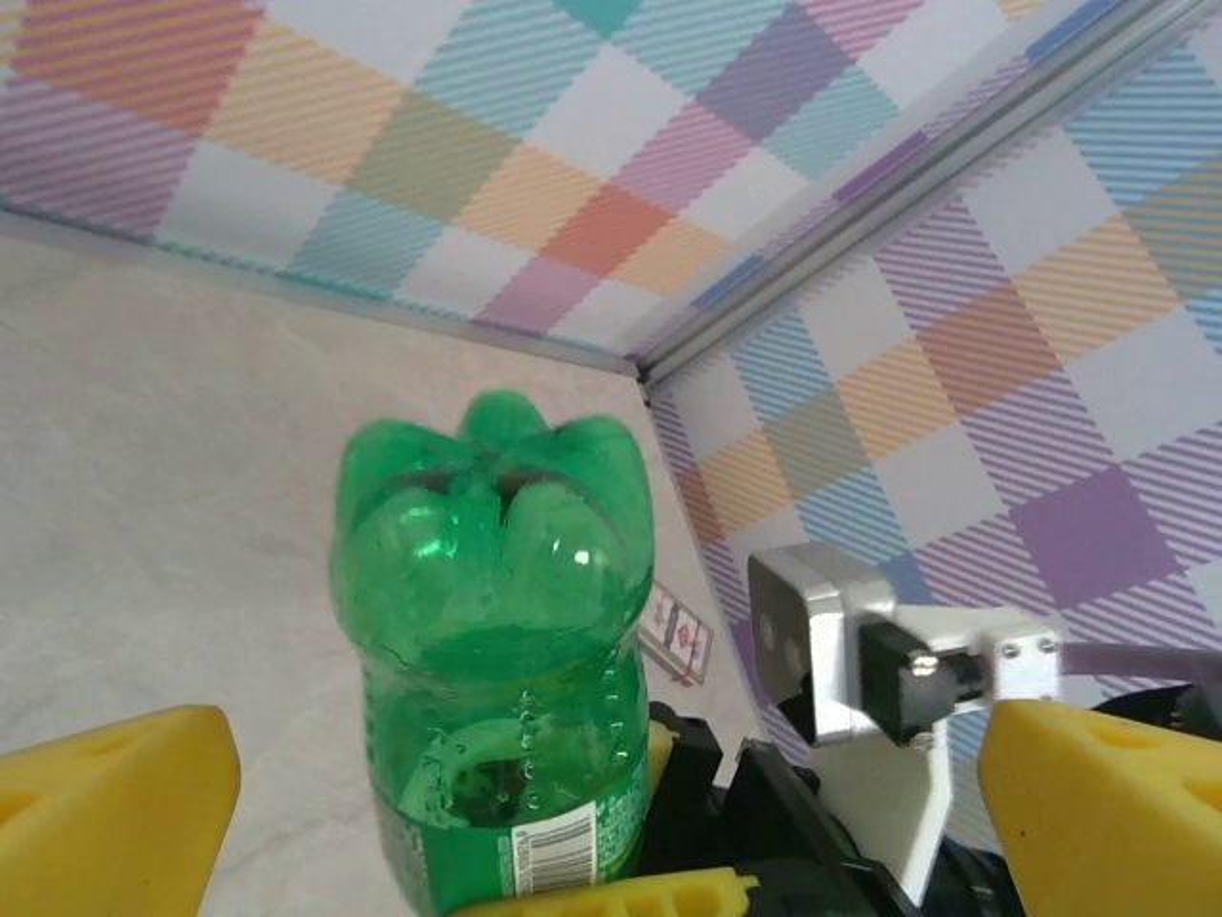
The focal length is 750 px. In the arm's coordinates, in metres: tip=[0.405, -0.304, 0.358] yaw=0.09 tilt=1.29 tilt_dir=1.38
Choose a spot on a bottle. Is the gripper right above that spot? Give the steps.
Bottle: at (493, 545)
Spot straight below the gripper: below the image
Error right in the image ≈ -0.008 m
Error up in the image ≈ 0.036 m
Image right, in the arm's axes = (cos(yaw), sin(yaw)) = (cos(0.09), sin(0.09)) = (0.996, 0.090)
Image up, in the arm's axes = (-sin(yaw), cos(yaw)) = (-0.090, 0.996)
Move = error right * image right + error up * image up = -0.008 * (0.996, 0.090) + 0.036 * (-0.090, 0.996) = (-0.011, 0.035) m
Goal = tip + move = (0.405, -0.304) + (-0.011, 0.035) = (0.394, -0.269) m
Distance to move = sqrt((-0.011)^2 + 0.035^2) = 0.037 m
Lined up (within 0.02 m)? 0.037 >= 0.02, so no
